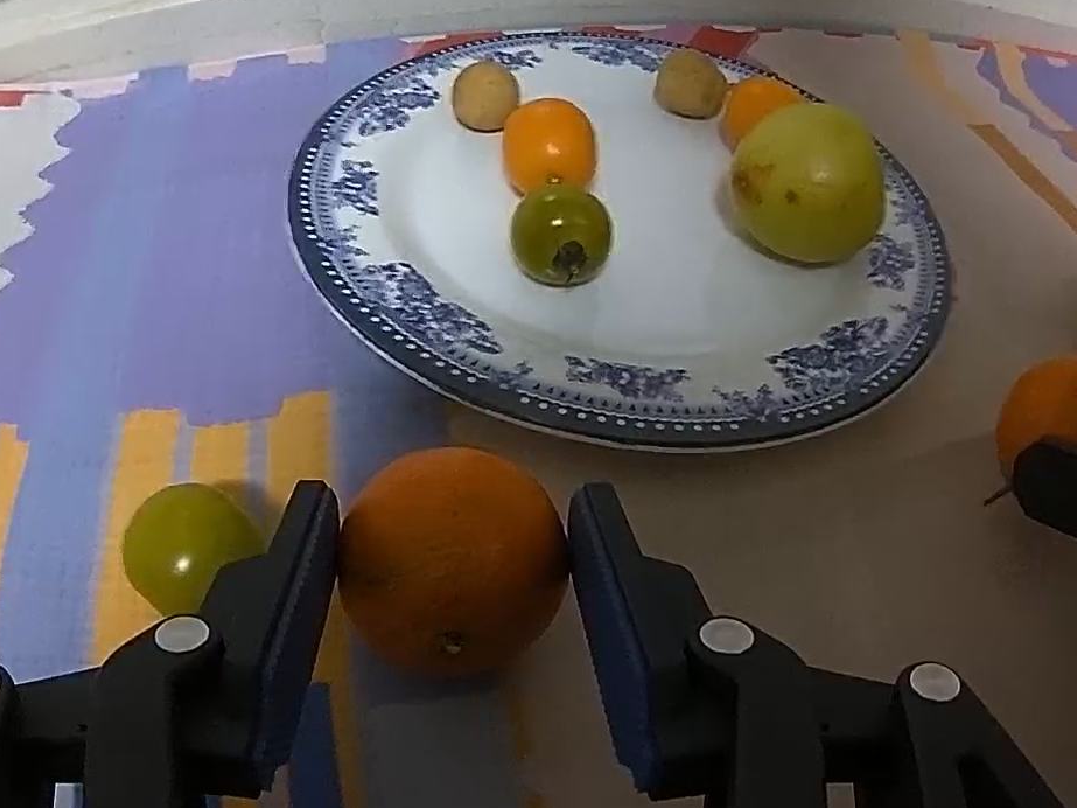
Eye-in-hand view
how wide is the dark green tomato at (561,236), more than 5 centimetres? no
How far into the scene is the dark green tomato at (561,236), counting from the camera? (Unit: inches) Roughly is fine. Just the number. 7
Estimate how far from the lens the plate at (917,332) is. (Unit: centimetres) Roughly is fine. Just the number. 17
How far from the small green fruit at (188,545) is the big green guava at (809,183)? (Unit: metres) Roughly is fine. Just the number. 0.18
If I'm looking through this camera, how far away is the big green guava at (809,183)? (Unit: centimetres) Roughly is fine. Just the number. 18
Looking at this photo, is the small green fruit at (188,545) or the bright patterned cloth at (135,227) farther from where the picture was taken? bright patterned cloth
